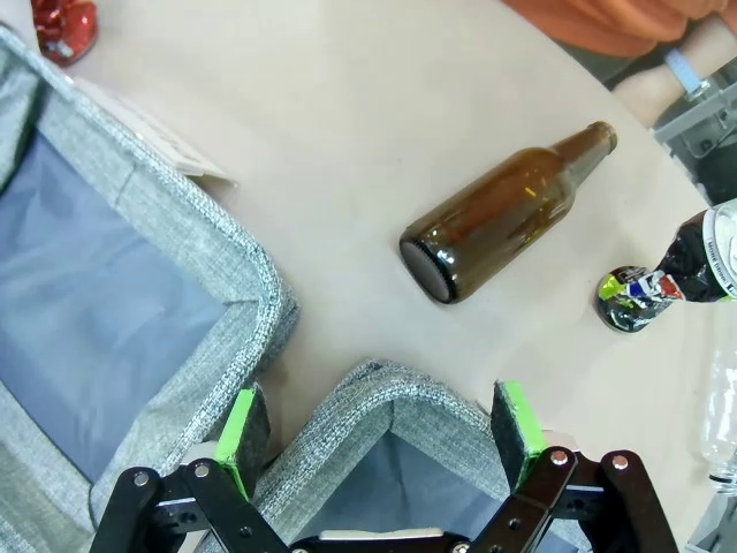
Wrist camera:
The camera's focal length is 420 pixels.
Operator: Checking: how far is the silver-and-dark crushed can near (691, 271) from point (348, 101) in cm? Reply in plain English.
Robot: Somewhere around 25.4 cm.
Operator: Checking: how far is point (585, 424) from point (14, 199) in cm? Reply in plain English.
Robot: Somewhere around 46.5 cm.
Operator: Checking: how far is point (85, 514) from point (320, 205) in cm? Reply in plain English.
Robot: Somewhere around 25.9 cm.
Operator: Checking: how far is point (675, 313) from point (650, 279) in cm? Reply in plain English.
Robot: Somewhere around 10.1 cm.
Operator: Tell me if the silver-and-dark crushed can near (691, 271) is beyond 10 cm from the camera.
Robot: Yes
